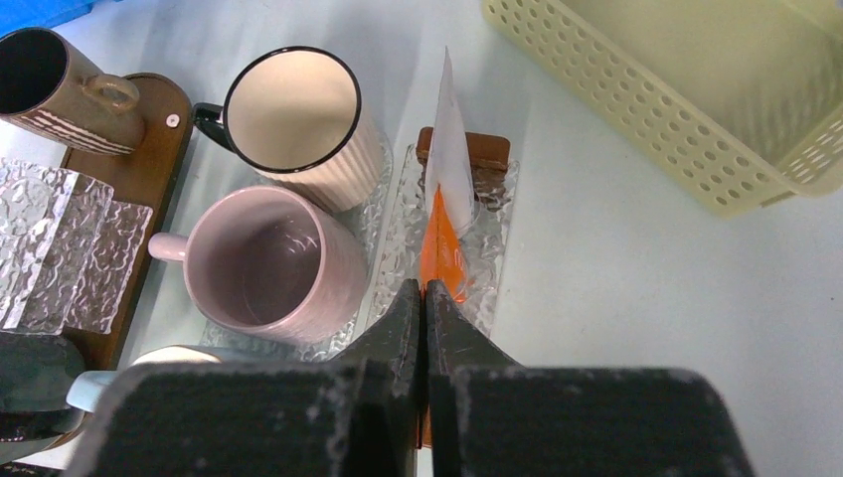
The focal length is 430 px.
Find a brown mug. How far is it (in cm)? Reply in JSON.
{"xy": [72, 103], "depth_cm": 27.7}
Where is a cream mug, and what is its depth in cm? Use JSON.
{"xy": [293, 123], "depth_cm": 31.1}
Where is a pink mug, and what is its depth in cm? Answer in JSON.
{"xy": [270, 255], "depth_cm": 32.4}
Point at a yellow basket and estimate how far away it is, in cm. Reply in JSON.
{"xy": [710, 77], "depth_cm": 34.6}
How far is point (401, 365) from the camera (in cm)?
7.8
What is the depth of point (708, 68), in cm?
34.8
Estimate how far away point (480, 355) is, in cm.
8.3
